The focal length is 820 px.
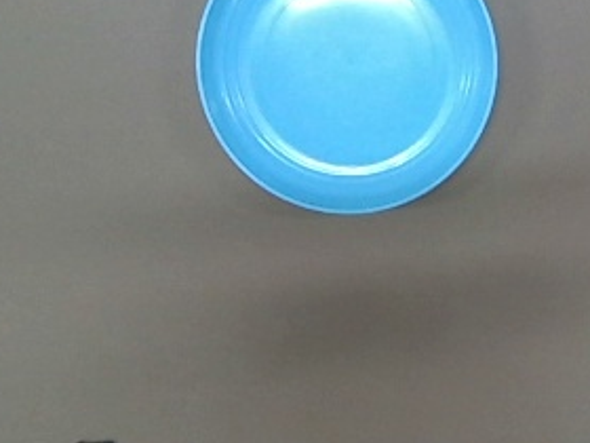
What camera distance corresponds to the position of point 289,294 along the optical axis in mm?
599

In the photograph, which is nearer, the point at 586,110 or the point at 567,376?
the point at 586,110

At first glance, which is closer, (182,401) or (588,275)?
(588,275)

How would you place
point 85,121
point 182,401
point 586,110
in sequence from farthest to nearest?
1. point 182,401
2. point 85,121
3. point 586,110

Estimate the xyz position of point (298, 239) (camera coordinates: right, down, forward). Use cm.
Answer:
(0.4, 1.2, 58.8)

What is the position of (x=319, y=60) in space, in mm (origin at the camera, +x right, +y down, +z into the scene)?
(17, -110, 550)

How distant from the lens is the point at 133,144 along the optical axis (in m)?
0.585

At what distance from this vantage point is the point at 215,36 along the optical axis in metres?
0.543

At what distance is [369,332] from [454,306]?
0.064 metres

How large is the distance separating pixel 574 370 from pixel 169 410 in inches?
11.77

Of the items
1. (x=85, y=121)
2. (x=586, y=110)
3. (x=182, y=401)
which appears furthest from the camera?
(x=182, y=401)

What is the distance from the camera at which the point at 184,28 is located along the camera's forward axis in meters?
0.560

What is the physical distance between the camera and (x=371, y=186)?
1.833ft

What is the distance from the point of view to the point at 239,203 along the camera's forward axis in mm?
587

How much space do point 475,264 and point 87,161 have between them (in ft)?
0.923

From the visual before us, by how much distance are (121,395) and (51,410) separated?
2.09 inches

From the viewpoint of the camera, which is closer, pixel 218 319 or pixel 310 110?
pixel 310 110

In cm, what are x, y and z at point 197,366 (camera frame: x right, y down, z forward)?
(-6.9, 10.3, 62.1)

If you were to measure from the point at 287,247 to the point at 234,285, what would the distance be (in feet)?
0.156

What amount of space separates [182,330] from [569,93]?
323 mm

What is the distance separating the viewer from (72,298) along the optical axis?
24.36 inches

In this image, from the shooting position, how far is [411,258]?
582mm

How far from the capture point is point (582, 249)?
0.566 meters
